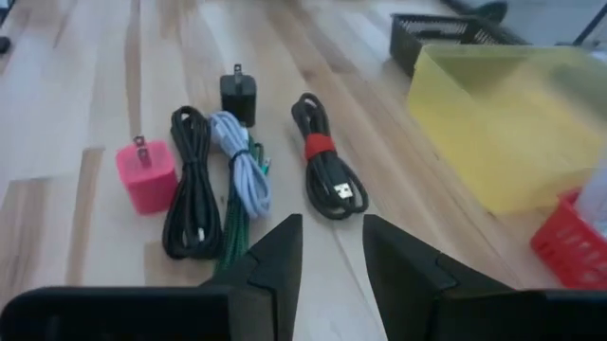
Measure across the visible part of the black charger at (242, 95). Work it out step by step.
Real span ≈ 3.1 cm
Edge pixels: (220, 95), (256, 95)
Span in pixels = 256 − 220 = 36 px
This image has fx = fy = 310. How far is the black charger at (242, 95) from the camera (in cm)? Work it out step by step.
Distance = focal length × real span / span in pixels = 310 × 3.1 / 36 = 26.7 cm
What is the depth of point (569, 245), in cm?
22.1
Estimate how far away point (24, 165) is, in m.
0.23
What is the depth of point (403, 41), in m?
0.40
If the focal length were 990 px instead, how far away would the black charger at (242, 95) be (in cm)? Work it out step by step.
Distance = focal length × real span / span in pixels = 990 × 3.1 / 36 = 85.2 cm
